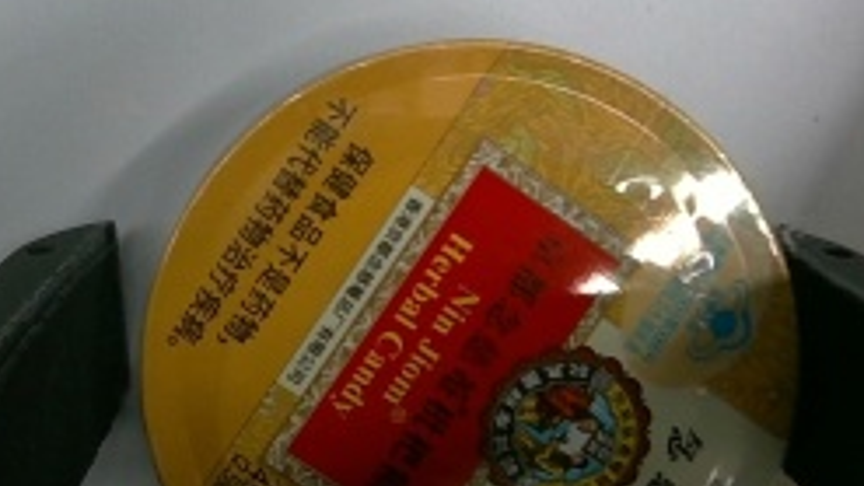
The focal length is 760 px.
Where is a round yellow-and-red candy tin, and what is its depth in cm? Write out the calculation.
Location: (473, 354)
Opposite edges: (148, 335), (792, 335)
Span in pixels = 792 - 148 = 644 px
Actual span: about 6.7 cm
Depth = focal length * actual span / span in pixels = 760 * 6.7 / 644 = 7.9 cm
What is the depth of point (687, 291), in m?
0.079
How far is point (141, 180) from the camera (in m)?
0.108
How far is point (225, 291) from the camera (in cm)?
7.7
